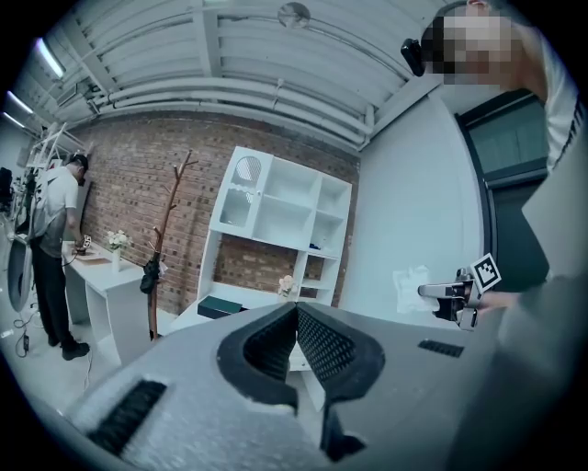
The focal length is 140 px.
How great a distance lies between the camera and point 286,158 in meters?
1.33

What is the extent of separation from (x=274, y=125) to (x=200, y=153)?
2.770ft

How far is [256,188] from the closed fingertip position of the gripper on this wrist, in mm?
933

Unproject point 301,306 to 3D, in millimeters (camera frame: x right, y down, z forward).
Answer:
(6, 57, 102)

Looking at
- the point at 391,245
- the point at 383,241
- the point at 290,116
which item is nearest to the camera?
the point at 391,245

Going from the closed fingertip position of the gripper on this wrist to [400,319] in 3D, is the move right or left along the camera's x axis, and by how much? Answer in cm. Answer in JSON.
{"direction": "right", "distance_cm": 72.6}

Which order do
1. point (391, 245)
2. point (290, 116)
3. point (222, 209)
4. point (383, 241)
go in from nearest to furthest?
1. point (222, 209)
2. point (391, 245)
3. point (383, 241)
4. point (290, 116)

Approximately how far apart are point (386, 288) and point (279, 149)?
5.315 ft

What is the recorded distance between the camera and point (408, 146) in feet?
2.96

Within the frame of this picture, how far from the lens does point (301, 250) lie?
3.656 feet

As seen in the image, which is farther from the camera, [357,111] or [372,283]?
[357,111]

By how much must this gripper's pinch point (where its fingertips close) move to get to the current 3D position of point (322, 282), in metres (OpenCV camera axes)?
(0.241, 0.375, 1.076)

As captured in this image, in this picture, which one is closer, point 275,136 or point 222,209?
point 222,209

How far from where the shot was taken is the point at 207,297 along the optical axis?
768 mm

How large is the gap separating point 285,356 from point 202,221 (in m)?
1.33

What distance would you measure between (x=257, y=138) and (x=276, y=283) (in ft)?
4.87

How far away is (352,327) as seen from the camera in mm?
65

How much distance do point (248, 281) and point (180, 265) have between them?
0.65 meters

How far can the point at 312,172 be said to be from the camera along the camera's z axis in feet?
3.51

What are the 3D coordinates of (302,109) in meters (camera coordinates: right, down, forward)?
(0.085, -1.227, 1.092)

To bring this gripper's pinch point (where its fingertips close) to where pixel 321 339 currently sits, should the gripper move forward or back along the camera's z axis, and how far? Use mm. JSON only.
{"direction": "back", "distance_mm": 36}

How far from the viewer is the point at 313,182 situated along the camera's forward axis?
1188 millimetres

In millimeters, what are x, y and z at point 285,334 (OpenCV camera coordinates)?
(-6, 73, 89)

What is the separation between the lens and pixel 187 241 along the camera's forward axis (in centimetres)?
106.9

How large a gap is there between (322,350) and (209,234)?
0.98 meters

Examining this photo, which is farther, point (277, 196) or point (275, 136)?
point (275, 136)

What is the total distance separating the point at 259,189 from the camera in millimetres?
924
